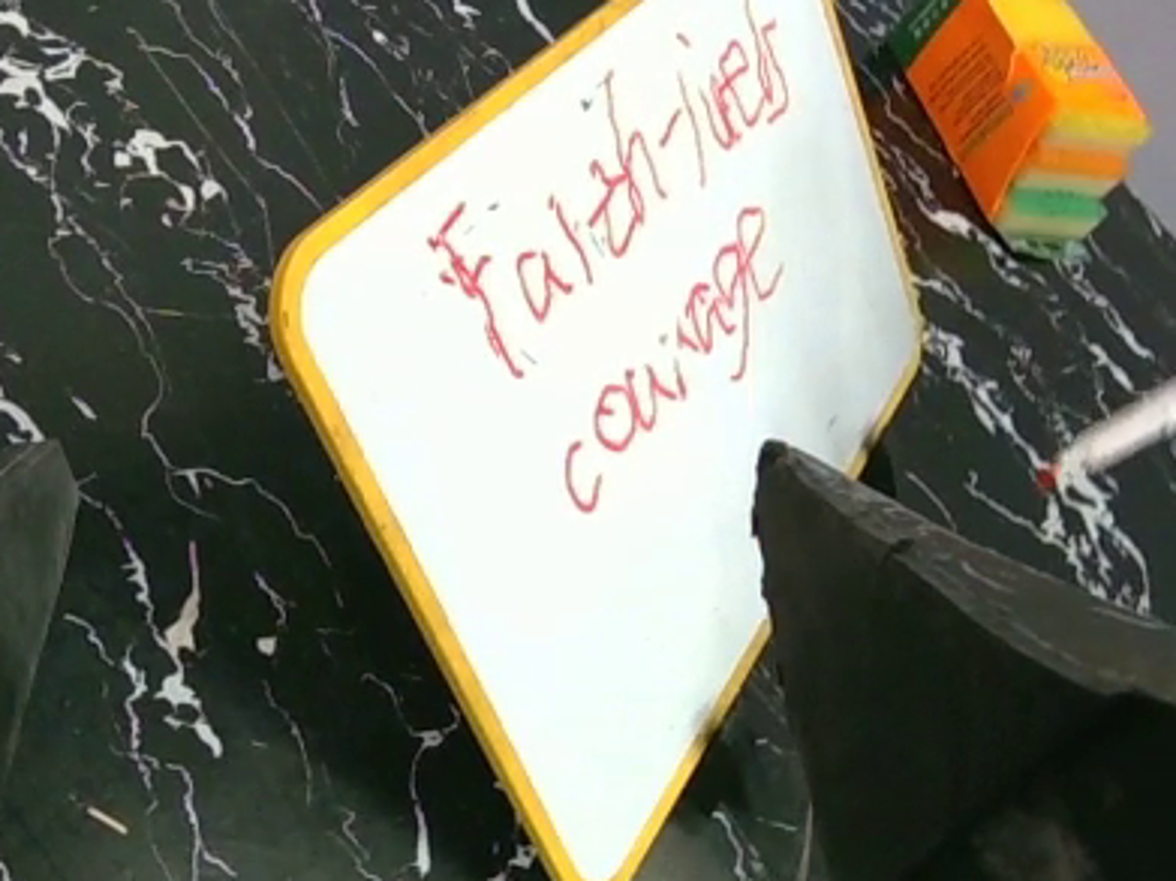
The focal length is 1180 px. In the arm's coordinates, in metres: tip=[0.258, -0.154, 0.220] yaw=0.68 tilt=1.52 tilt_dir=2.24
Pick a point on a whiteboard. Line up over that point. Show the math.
Whiteboard: pixel (630, 275)
Spot straight below the gripper: (122, 845)
Gap right in the image ≈ 0.106 m
Gap up in the image ≈ 0.144 m
Image right, in the arm's axes = (cos(yaw), sin(yaw)) = (cos(0.68), sin(0.68)) = (0.778, 0.629)
Image up, in the arm's axes = (-sin(yaw), cos(yaw)) = (-0.629, 0.778)
Move = gap right × image right + gap up × image up = 0.106 × (0.778, 0.629) + 0.144 × (-0.629, 0.778) = (-0.008, 0.179) m
New position = tip + move = (0.258, -0.154) + (-0.008, 0.179) = (0.250, 0.025) m
Distance to move = √((-0.008)² + 0.179²) = 0.179 m
Already lined up (within 0.02 m)? 0.179 ≥ 0.02, so no
